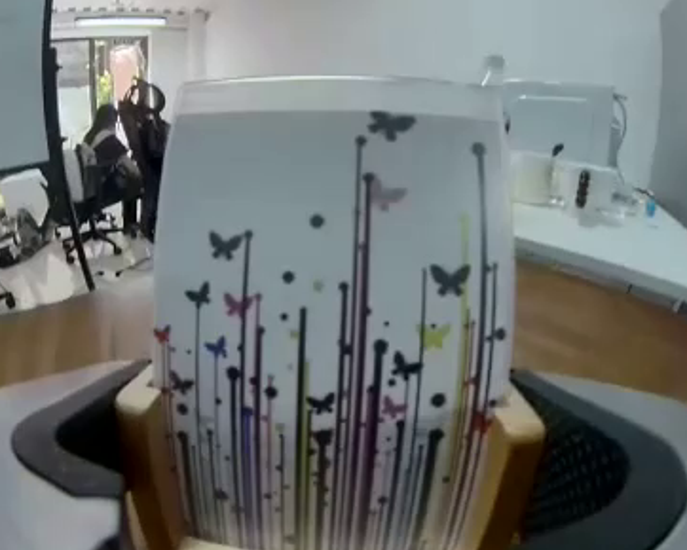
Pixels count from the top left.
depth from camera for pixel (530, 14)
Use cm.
Roughly 87.5 centimeters.
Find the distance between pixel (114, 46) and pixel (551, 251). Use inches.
It's about 218.8 inches.
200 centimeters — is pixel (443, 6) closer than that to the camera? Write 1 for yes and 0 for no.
1
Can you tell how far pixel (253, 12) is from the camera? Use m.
Close to 2.361 meters.
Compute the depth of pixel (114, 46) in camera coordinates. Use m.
It's 2.735 meters away.
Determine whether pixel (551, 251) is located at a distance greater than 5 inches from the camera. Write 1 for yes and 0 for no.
1
